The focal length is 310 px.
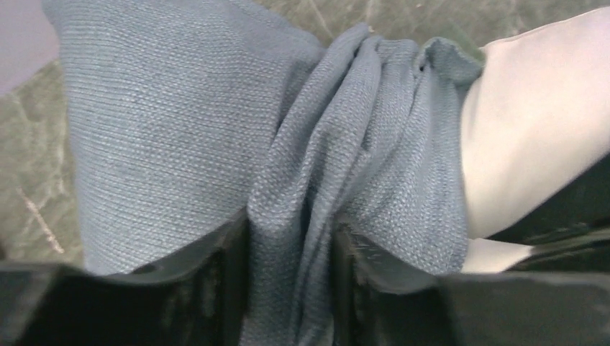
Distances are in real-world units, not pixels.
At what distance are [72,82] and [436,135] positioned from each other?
201 millimetres

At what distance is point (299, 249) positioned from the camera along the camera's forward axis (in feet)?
0.432

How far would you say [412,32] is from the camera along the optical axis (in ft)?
1.369

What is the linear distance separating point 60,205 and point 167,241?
350 mm

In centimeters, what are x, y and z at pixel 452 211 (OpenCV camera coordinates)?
(7.2, 1.8, 15.0)

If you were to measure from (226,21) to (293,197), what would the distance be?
11.1cm

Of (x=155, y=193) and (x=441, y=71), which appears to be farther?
(x=441, y=71)

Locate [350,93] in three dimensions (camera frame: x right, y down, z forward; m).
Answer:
(0.023, -0.041, 0.155)

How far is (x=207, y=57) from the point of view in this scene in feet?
0.515

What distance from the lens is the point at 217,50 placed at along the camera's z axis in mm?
159

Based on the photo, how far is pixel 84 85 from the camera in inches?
6.22

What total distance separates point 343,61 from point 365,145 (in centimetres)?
5.5

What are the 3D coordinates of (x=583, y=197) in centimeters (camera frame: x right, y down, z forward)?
(10.2, 0.8, 11.2)

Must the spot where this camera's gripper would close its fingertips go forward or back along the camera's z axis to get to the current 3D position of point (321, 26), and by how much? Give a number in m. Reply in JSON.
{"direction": "forward", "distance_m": 0.271}

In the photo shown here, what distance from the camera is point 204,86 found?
15.2 cm

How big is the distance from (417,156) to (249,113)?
0.087 metres

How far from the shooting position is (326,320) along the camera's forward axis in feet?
0.425

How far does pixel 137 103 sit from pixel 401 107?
13.7cm

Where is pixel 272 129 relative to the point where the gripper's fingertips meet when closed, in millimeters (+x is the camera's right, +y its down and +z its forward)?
(-9, -39, 0)

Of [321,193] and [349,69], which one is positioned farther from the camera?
[349,69]

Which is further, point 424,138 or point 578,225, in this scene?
point 424,138

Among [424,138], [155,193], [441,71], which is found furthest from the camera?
[441,71]

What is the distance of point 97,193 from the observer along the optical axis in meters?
0.150

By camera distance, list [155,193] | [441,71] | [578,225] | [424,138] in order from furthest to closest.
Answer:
[441,71]
[424,138]
[155,193]
[578,225]

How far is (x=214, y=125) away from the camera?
0.148 meters

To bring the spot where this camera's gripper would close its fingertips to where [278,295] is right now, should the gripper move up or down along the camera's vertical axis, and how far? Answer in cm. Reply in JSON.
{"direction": "down", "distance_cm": 3.1}

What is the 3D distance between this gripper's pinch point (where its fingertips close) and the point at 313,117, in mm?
46
